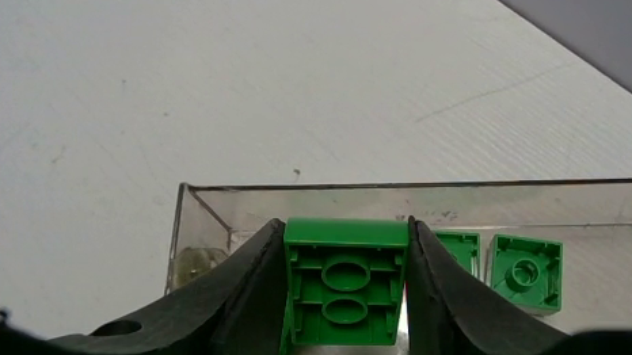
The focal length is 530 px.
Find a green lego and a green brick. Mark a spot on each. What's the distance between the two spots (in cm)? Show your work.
Green lego: pixel (525, 264), depth ≈ 24.8 cm
Green brick: pixel (461, 244), depth ≈ 25.9 cm
Difference in the image plane ≈ 2.9 cm
Depth difference = 25.9 − 24.8 = 1.1 cm
Straight-line distance = √(difference in the image plane² + depth difference²) = √(2.9² + 1.1²) = 3.1 cm
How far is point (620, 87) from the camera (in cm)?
30.8
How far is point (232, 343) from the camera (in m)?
0.08
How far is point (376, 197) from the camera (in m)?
0.23
